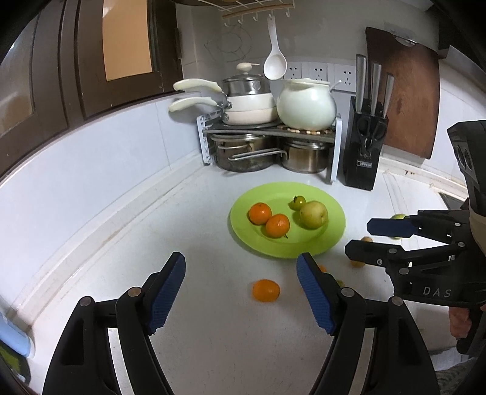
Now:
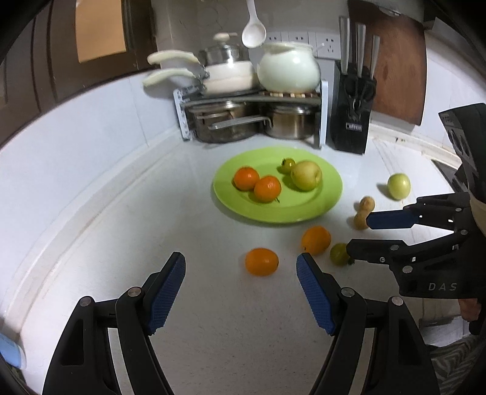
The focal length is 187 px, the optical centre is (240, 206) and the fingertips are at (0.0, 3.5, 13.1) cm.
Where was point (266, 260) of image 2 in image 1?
[269, 290]
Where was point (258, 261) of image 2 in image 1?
[263, 290]
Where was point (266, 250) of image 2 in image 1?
[271, 282]
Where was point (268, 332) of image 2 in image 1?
[266, 348]
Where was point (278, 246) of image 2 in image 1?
[282, 279]
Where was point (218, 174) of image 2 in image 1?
[235, 206]
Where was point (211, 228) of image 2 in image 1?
[225, 254]
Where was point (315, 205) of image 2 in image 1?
[319, 243]
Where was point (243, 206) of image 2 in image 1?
[255, 239]
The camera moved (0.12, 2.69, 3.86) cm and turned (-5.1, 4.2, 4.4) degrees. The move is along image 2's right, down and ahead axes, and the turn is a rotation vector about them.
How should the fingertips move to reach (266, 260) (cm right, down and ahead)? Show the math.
In image 1: (269, 290)
Lens distortion: small
Without the rotation = (269, 290) rotated by (5.1, -4.2, -4.4) degrees = (260, 268)
Disparity in y = 268 - 260 = 8 px, too small to triangulate
Depth by eye: about 18.7 cm
Right of the camera: about 2.6 cm
Down from the camera: about 5.6 cm
From the fingertips = (right, down, depth) - fingertips = (2.6, 5.6, 18.7) - (0.0, 3.5, 13.1) = (2.6, 2.1, 5.6) cm
Is that point where the fingertips would close? no
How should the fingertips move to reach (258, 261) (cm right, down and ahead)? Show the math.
In image 1: (263, 290)
Lens distortion: small
Without the rotation = (263, 290) rotated by (5.1, -4.2, -4.4) degrees = (254, 269)
Disparity in y = 269 - 261 = 8 px, too small to triangulate
Depth by eye: about 18.7 cm
Right of the camera: about 1.8 cm
Down from the camera: about 5.7 cm
From the fingertips = (right, down, depth) - fingertips = (1.8, 5.7, 18.7) - (0.0, 3.5, 13.1) = (1.8, 2.2, 5.6) cm
Is that point where the fingertips would close? no
